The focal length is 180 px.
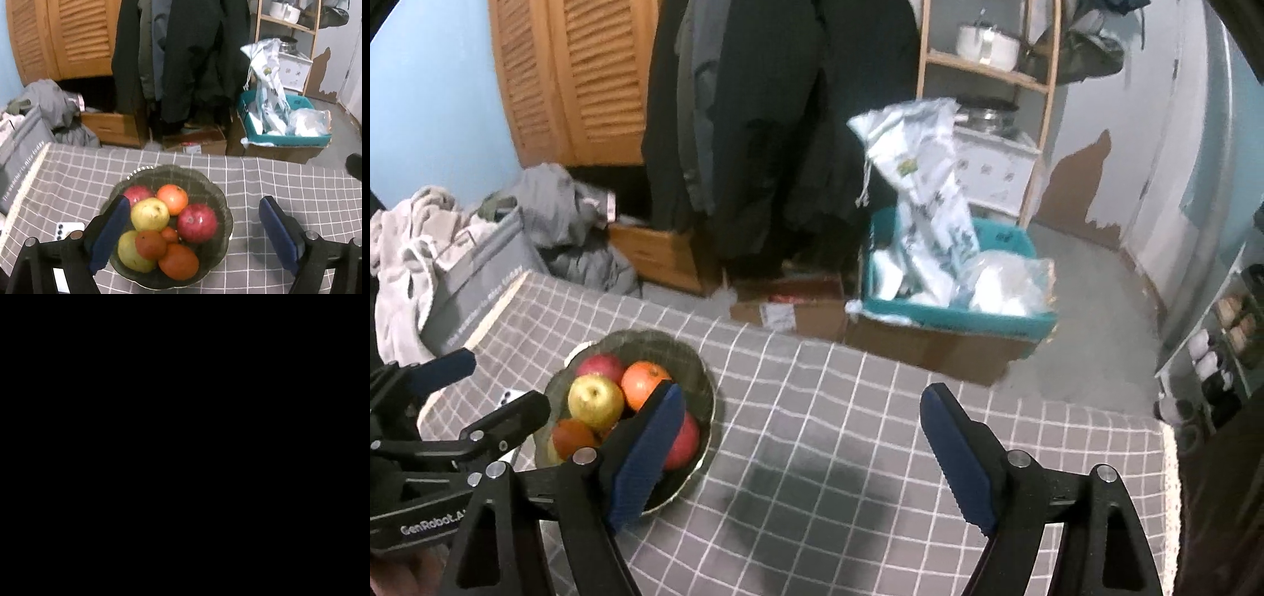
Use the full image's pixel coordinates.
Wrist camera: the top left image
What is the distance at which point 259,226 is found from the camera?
30.1 centimetres

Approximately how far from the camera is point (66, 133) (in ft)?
2.425

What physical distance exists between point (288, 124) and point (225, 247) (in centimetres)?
51.1

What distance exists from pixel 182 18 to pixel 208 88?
28.8cm

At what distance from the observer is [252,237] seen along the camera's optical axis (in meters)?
0.284

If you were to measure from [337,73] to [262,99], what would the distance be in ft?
5.096

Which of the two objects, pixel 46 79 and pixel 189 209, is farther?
pixel 46 79

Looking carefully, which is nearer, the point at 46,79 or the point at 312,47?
the point at 312,47

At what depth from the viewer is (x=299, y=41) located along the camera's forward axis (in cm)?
79.4

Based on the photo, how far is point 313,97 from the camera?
4.818 ft

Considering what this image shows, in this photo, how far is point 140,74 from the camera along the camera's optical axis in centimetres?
57.7

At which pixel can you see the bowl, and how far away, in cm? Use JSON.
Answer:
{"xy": [165, 279], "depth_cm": 22.8}

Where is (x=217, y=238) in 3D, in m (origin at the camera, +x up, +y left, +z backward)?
(-0.160, -0.061, -0.284)

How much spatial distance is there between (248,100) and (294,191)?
0.440 m

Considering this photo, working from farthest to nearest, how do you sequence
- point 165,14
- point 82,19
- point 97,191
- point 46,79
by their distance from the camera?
point 46,79 → point 82,19 → point 165,14 → point 97,191

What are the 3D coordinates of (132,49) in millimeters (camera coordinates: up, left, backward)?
(315, 161, -519)

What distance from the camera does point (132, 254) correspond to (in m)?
0.244

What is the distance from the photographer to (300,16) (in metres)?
0.604
